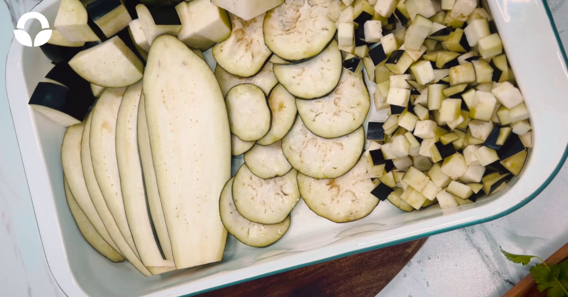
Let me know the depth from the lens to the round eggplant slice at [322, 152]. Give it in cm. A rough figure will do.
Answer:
approximately 36 cm
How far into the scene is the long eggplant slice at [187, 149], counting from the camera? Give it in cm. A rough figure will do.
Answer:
approximately 36 cm
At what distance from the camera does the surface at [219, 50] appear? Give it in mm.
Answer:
approximately 363 mm
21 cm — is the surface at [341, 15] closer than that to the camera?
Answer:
no
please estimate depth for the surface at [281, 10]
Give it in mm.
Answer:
approximately 357 mm
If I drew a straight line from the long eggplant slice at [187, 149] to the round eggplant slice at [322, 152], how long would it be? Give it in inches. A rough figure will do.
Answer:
approximately 4 in
